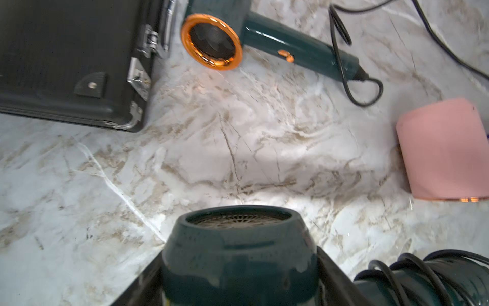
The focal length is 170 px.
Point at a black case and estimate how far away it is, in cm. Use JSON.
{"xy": [70, 45], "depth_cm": 16.6}
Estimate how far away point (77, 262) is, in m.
0.200
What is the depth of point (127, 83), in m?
0.177
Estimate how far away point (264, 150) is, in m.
0.240
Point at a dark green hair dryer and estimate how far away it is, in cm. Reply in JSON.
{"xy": [221, 26], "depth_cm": 18.6}
